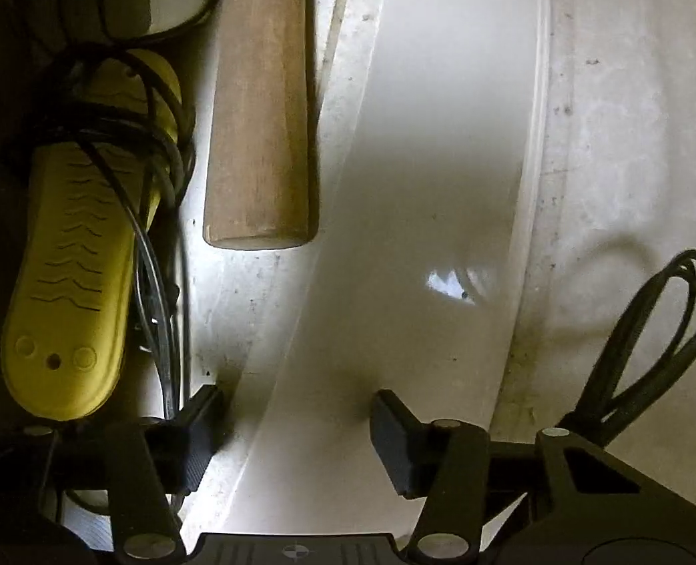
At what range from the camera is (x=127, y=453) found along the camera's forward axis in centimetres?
8.1

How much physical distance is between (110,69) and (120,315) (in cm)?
11.0

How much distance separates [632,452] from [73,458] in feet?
0.599

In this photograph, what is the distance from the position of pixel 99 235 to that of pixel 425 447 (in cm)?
15.2

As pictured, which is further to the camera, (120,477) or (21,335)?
(21,335)

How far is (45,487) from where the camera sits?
0.220 ft

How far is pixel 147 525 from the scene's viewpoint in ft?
0.204

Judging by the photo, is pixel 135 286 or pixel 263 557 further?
pixel 135 286

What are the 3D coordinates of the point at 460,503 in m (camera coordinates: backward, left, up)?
(-0.072, -0.018, -0.035)

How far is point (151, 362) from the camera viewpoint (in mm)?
204

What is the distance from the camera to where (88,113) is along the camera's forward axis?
0.179 meters

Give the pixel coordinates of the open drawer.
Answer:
(438, 115)

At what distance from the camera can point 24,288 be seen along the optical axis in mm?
170

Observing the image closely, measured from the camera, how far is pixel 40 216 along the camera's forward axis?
0.175 m

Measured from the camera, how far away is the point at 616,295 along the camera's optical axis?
0.167m

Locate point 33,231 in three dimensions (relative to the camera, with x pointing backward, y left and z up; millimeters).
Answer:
(-174, 128, 21)

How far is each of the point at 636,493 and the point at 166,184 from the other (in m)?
0.196

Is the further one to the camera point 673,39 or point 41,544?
point 673,39
